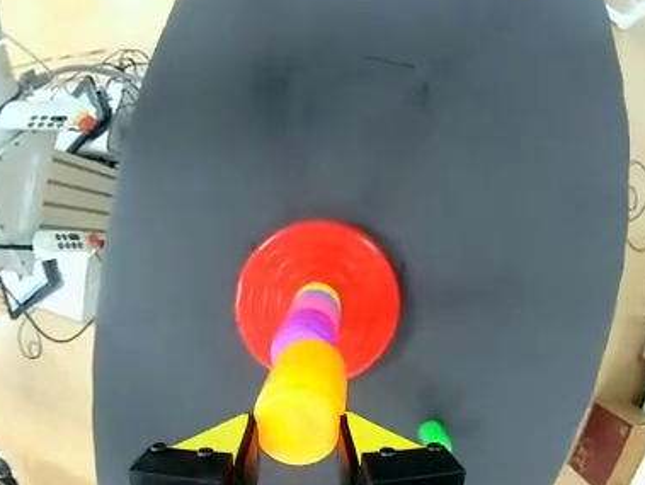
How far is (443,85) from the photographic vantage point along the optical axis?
0.378 m

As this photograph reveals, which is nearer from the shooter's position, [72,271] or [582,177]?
[582,177]

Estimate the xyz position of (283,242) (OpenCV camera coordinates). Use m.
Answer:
(-0.039, 0.000, 0.356)

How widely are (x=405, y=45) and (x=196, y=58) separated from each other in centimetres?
25.4

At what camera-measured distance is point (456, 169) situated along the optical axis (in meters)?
0.376

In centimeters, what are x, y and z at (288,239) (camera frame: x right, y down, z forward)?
(-3.3, -0.4, 35.6)

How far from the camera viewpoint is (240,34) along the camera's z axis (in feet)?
1.278

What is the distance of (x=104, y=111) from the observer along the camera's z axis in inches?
31.58

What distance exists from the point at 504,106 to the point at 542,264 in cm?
19.3

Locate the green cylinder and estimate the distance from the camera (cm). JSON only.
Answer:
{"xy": [436, 431], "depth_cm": 35.4}

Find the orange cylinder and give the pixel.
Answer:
[300, 397]

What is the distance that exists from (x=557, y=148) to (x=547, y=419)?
0.346m

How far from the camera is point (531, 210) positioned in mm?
371

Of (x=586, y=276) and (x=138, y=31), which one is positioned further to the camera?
(x=138, y=31)

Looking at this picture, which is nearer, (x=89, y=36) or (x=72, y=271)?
(x=72, y=271)

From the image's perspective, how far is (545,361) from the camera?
1.197 ft

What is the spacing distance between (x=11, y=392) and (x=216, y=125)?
73.09 inches

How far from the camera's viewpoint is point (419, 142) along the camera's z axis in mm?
379

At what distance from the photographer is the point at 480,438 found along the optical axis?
0.366 meters
